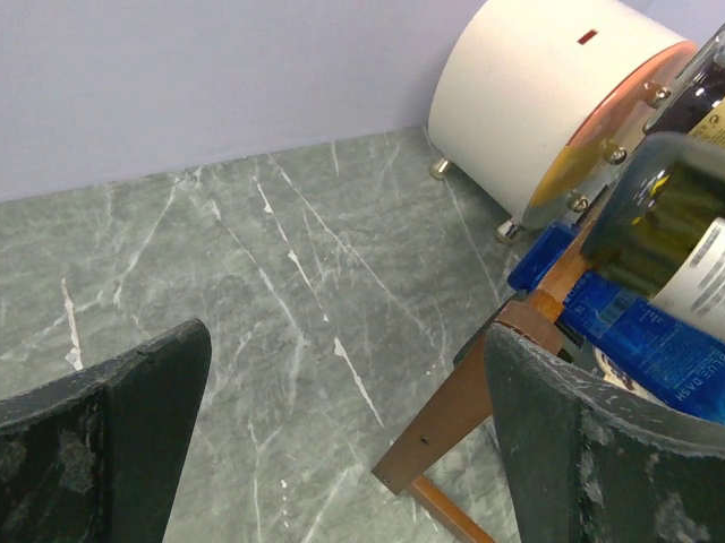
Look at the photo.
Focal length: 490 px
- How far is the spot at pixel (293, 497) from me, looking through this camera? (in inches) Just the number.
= 16
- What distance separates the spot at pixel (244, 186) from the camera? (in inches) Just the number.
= 23
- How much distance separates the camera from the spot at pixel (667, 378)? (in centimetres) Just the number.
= 33
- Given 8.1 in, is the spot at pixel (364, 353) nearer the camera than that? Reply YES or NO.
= NO
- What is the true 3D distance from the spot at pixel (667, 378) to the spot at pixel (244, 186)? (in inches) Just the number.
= 18
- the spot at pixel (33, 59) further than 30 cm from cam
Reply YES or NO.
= YES
